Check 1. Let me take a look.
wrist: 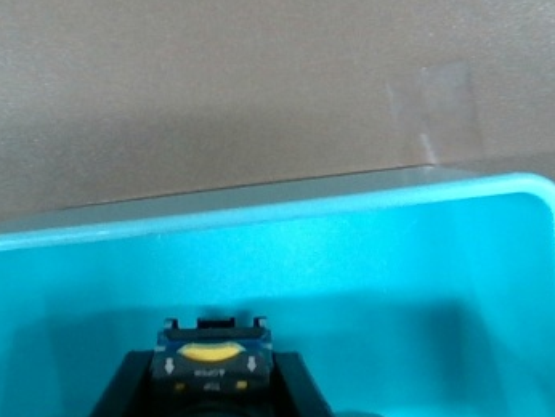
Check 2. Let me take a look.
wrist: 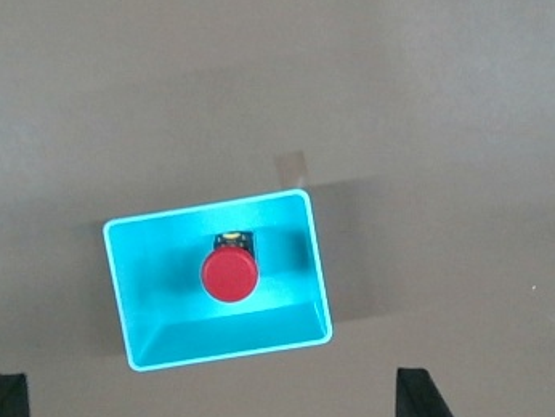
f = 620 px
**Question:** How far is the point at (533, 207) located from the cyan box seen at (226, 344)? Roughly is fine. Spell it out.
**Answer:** Twenty-six centimetres.

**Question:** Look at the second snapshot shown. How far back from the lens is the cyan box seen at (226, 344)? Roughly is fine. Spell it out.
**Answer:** Forty-six centimetres.

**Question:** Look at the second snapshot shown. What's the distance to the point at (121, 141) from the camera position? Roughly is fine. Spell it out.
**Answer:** Forty-nine centimetres.

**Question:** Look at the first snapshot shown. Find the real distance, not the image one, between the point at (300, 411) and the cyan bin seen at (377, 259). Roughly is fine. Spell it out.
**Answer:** Six centimetres.

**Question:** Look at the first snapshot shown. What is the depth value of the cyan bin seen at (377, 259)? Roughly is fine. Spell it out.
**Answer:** Eighteen centimetres.

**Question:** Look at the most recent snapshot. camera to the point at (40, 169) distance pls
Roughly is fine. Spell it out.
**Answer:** Forty-nine centimetres.

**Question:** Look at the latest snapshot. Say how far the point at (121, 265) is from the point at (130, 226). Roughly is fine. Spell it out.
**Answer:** Four centimetres.

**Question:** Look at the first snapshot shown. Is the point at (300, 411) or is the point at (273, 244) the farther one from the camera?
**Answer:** The point at (273, 244).

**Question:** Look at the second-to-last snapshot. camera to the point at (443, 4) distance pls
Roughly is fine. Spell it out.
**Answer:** Seventeen centimetres.

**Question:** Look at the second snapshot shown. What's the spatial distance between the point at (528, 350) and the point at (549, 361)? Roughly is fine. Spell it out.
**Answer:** Two centimetres.

